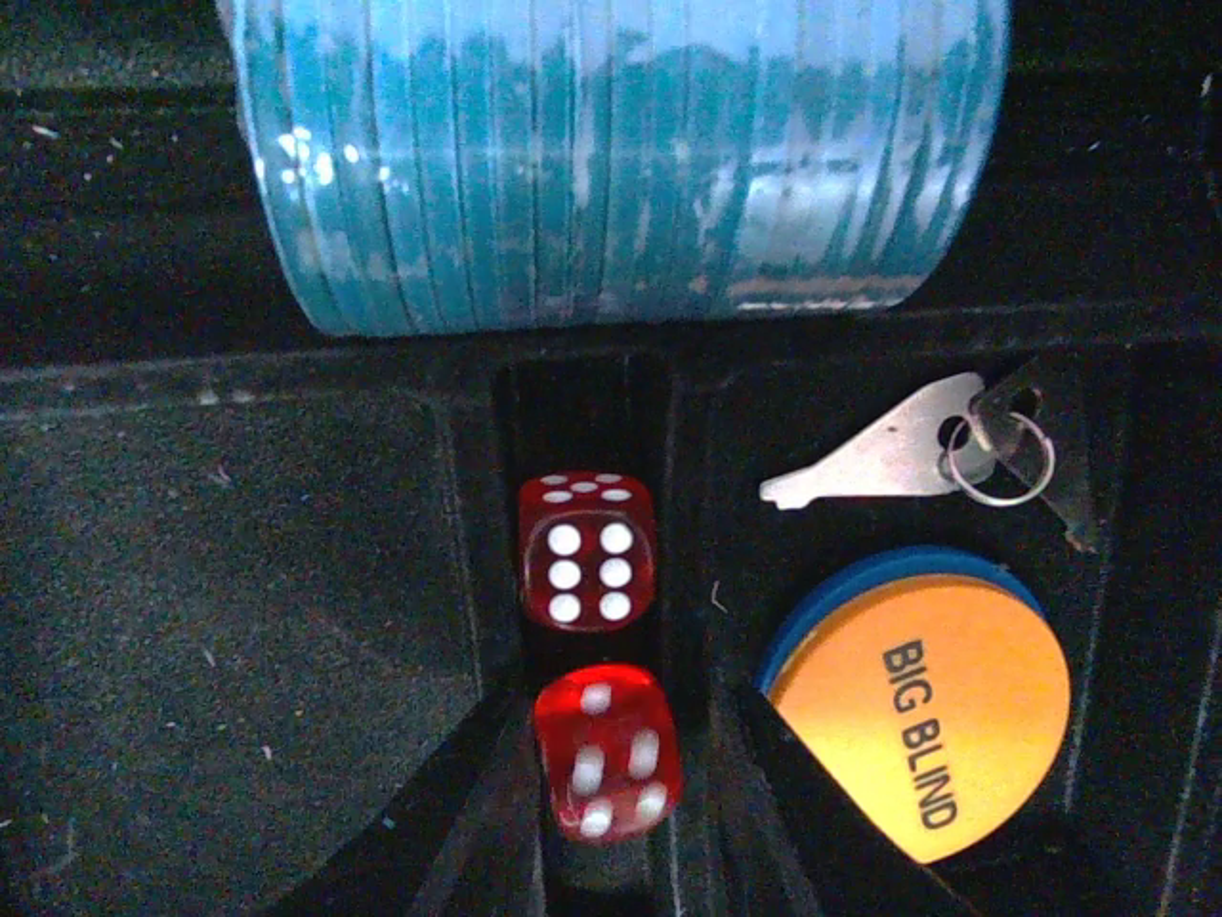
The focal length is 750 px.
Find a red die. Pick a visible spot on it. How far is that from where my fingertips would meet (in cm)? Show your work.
Where the fingertips would meet: at (620, 722), depth ≈ 9.5 cm
Red die: at (604, 726), depth ≈ 9.2 cm
Ahead = object depth − fingertip depth = 9.2 − 9.5 = -0.3 cm
Right of the fingertips ≈ -0.2 cm
Down from the fingertips ≈ -0.1 cm
Distance = √(ahead² + right² + down²) = √((-0.3)² + (-0.2)² + (-0.1)²) = 0.4 cm
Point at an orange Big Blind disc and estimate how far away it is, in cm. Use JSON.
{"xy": [927, 692], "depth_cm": 10.9}
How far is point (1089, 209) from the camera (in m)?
0.10
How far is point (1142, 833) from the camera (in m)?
0.12
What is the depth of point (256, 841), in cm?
10.8
